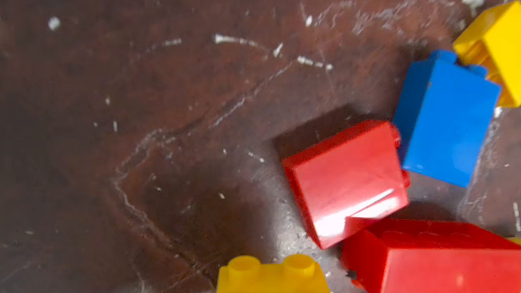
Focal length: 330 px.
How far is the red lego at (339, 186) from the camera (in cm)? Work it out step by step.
Actual size ~ 4.0 cm
Edges: (298, 206), (398, 159)
Apparent size = sqrt((398 - 298)**2 + (206 - 159)**2) = 110 px
Depth = focal length * actual size / apparent size = 330 * 4.0 / 110 = 12.0 cm
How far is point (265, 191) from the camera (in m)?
0.126
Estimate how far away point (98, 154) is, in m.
0.109
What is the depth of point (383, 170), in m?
0.119
